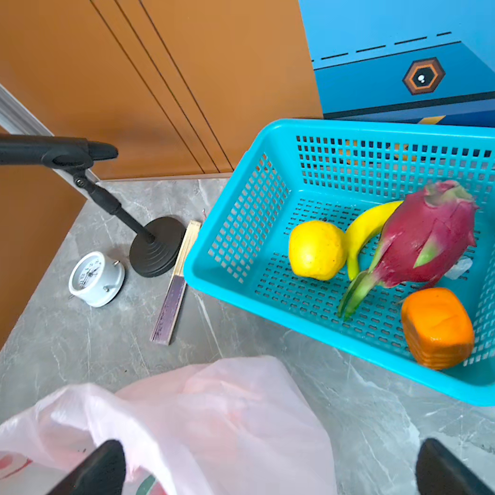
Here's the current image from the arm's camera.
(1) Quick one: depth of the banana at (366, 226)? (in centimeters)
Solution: Roughly 40.9 cm from the viewpoint.
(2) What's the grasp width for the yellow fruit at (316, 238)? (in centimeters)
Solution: About 6.9 cm, judging by the image.
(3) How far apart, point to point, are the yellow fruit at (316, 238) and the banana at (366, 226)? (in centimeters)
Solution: Roughly 7.7 cm in a straight line.
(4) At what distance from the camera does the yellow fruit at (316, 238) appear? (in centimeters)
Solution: I'd estimate 38.1 cm.
